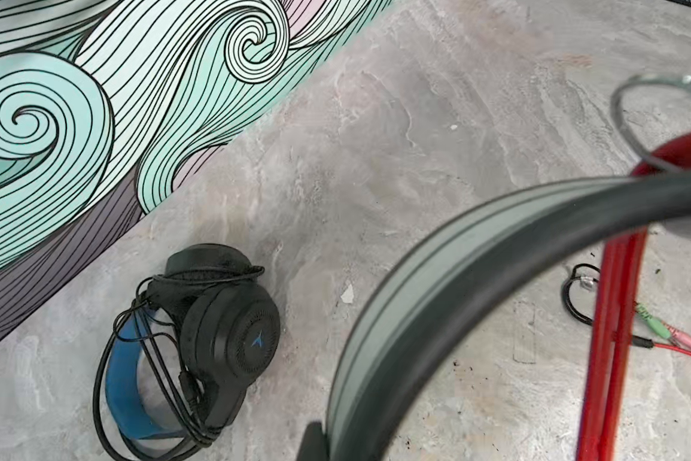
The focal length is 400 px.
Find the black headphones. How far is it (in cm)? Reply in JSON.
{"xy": [223, 326], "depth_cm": 36.9}
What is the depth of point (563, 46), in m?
0.542
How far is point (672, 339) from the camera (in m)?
0.352
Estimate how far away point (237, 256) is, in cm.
43.2
